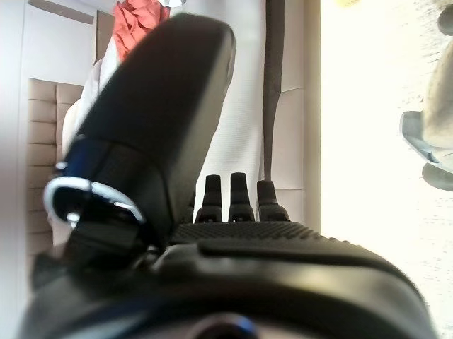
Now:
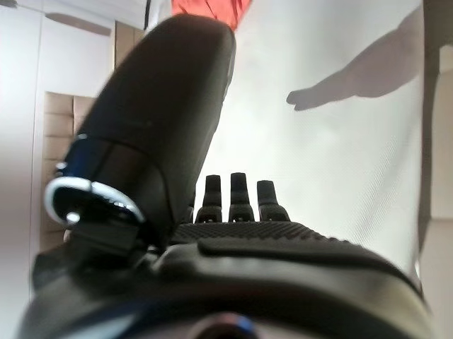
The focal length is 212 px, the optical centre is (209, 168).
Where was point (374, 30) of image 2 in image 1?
[242, 61]
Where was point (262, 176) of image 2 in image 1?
hidden
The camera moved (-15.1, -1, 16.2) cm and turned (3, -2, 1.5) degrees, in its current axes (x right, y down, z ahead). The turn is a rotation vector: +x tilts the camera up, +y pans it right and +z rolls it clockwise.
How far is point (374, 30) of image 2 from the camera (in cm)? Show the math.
Match in image 1: (242, 61)
Lens distortion: small
Without the rotation = (242, 61) rotated by (-3, 2, -1.5) degrees = (246, 73)
Shift in x = 246 − 374 = -128 px
Pixels from centre = 246 − 209 = 37 px
Depth = (focal length × move right − pixels from centre × move ahead) ÷ shift = (212 × (-15.1) − 37 × 16.2) ÷ (-128) = (-3201.2 − 599.4) ÷ (-128) = -3800.6 ÷ (-128) = 29.7 cm
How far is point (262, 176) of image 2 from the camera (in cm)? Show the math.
Match in image 1: hidden, so can't triangulate
Depth ≈ 31.6 cm
